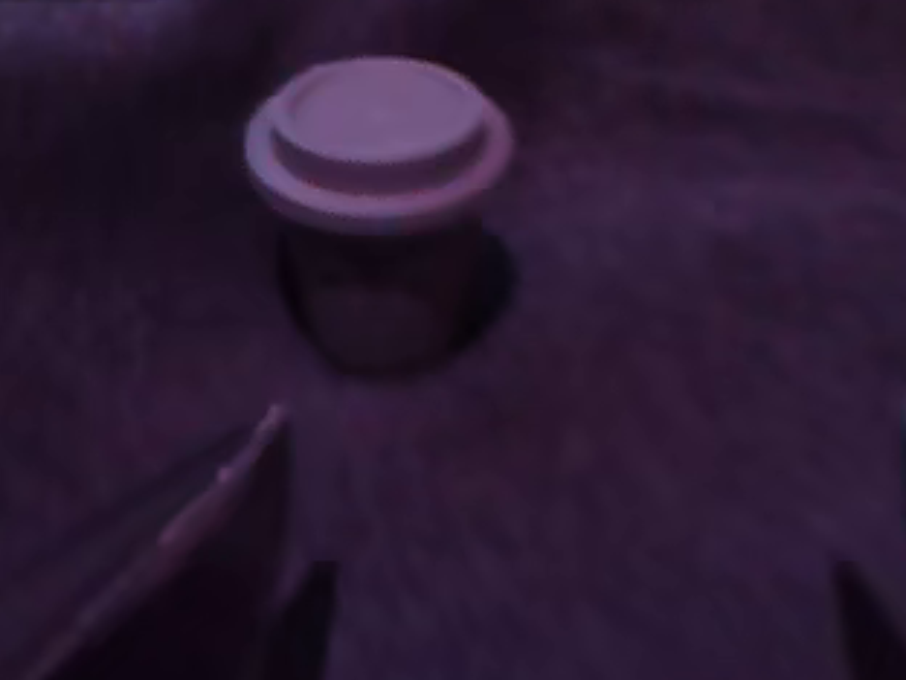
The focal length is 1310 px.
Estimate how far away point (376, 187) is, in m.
0.17
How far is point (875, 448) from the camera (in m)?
0.18
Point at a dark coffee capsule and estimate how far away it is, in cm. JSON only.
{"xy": [376, 207], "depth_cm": 16.9}
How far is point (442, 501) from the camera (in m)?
0.17
